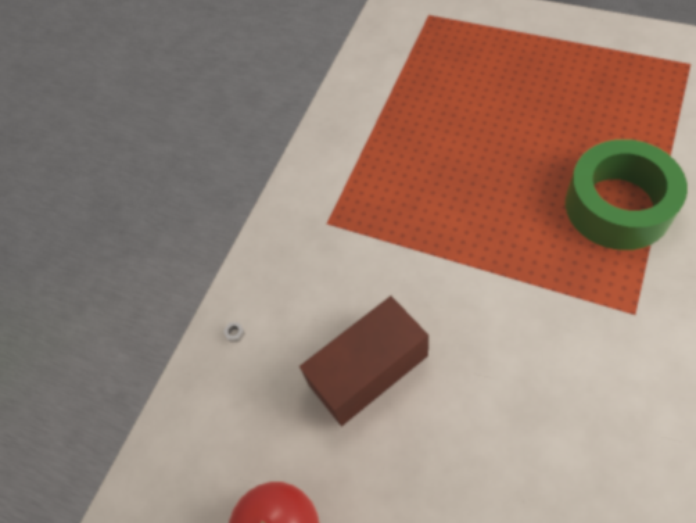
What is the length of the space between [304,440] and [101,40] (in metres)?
1.764

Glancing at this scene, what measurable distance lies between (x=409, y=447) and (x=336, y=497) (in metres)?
0.085

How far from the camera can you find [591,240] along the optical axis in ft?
2.316

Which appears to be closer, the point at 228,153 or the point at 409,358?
the point at 409,358

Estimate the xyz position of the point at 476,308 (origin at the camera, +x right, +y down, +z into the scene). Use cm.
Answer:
(13.8, 5.1, 68.2)

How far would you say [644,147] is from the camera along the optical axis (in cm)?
70.3

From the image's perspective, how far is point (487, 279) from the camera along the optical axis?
2.289 ft

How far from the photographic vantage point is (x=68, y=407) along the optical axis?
4.597ft

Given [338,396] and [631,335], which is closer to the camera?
[338,396]

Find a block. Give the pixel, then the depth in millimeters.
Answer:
[366, 359], 606 millimeters

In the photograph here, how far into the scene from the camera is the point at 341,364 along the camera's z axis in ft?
1.989

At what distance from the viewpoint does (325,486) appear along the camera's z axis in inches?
23.97

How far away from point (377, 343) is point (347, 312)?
0.298 ft

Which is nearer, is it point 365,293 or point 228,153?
point 365,293

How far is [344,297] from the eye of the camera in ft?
2.313

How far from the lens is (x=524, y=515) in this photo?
0.578 meters

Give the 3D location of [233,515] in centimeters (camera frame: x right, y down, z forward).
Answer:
(-9.8, 21.8, 54.6)

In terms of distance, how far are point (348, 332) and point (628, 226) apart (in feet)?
1.015
